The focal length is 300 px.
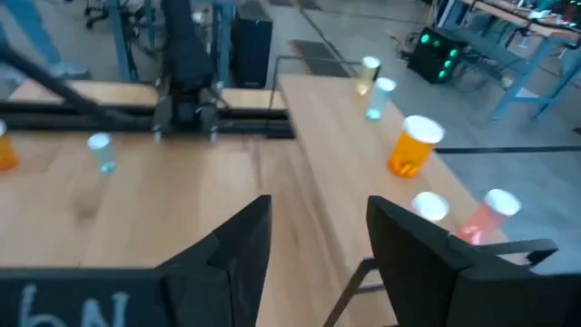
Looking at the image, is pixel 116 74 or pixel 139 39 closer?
pixel 116 74

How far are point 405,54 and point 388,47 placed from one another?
0.356 metres

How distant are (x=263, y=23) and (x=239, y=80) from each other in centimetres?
45.9

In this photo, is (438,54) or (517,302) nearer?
(517,302)

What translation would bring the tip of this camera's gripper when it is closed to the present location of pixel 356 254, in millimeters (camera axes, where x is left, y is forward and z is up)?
(-52, 161, -69)

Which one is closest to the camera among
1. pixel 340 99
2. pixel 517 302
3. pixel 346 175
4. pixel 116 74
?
pixel 517 302

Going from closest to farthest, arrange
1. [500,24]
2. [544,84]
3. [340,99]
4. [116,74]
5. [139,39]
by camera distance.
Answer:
[340,99], [116,74], [139,39], [500,24], [544,84]

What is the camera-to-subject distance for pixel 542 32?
2314 millimetres

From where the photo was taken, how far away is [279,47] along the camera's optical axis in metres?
2.980

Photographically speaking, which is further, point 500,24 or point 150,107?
point 500,24

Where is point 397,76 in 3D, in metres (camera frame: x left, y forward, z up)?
(-1.190, 3.213, 0.917)

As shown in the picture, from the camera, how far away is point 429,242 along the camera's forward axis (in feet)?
0.232

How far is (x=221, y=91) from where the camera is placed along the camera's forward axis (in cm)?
73.4

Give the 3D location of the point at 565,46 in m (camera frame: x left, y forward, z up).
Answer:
(-2.261, 2.379, 0.926)

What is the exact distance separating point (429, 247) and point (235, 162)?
50.5 cm

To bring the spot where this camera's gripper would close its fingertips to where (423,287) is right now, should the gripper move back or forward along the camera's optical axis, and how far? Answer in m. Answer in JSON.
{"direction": "back", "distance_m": 0.040}

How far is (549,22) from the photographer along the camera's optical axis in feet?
7.734

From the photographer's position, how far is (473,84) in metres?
3.424

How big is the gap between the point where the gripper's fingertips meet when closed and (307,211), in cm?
38.7

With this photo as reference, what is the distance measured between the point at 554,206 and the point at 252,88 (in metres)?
2.237

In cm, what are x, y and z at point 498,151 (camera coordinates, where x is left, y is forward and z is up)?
(-170.3, 235.6, 7.3)

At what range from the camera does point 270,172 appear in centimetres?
54.9

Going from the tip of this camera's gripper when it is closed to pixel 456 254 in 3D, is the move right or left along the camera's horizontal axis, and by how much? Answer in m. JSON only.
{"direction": "right", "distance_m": 0.027}

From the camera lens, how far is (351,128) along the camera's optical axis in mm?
439

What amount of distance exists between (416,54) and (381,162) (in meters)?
3.387

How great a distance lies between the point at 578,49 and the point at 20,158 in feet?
11.995

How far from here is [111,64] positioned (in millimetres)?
2128
